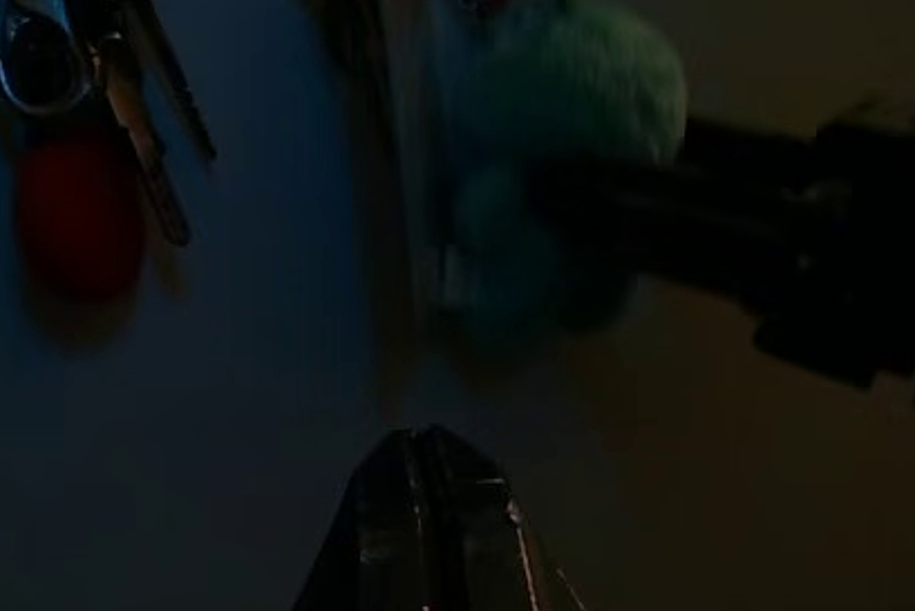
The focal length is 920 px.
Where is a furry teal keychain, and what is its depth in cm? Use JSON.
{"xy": [571, 77], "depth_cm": 22.4}
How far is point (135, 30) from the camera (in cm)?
19.0
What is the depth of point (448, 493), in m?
0.090
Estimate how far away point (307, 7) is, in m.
0.219
